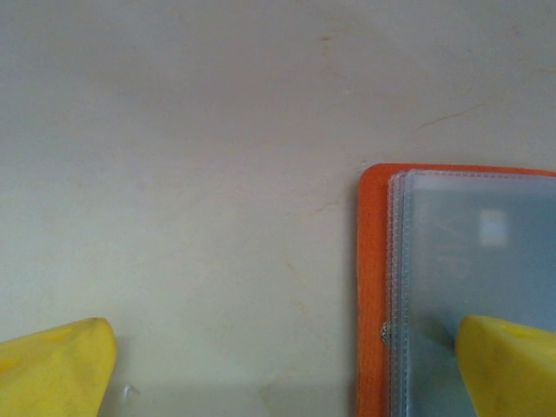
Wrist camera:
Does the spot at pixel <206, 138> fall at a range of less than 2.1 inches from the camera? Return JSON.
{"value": false}
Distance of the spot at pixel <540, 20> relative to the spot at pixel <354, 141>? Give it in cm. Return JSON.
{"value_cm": 8.5}
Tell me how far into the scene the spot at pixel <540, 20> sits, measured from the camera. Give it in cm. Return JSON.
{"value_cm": 12.4}
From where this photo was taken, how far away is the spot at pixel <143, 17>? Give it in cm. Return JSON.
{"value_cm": 11.3}
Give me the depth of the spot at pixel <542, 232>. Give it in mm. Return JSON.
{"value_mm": 102}
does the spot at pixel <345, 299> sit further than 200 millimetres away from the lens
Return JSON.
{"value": false}
